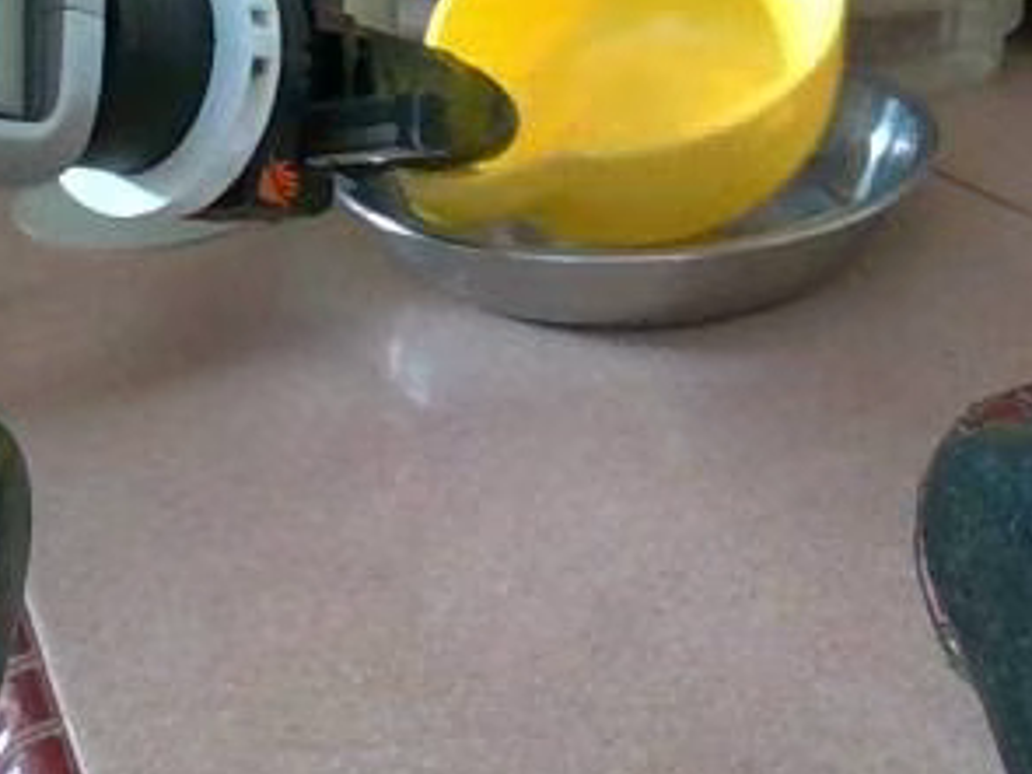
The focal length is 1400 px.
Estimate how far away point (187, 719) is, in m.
0.25
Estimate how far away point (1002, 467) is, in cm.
8.9
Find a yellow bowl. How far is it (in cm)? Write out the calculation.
Pixel: (659, 26)
Opposite edges: (431, 22), (841, 68)
Size in the image = √((841 − 431)² + (68 − 22)²) = 413 px
Real size ≈ 10.8 cm
Distance = focal length × real size / size in the image = 1400 × 10.8 / 413 = 36.6 cm
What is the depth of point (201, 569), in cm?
28.8
